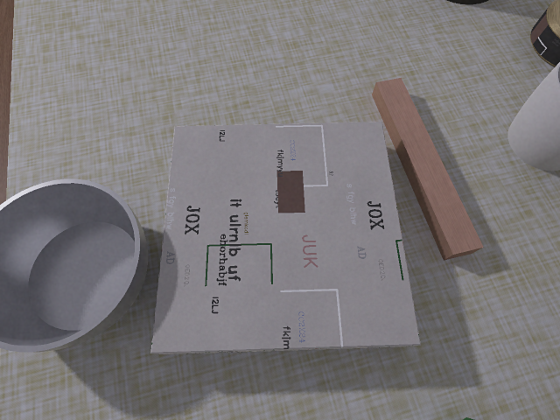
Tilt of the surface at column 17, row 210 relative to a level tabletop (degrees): 85 deg
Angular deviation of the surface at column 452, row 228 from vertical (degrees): 90 deg
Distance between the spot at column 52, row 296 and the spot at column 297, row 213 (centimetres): 21.1 centimeters
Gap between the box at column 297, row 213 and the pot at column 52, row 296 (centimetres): 1.1 centimeters
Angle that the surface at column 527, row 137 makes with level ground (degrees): 83 deg
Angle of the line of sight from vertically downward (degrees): 23 deg
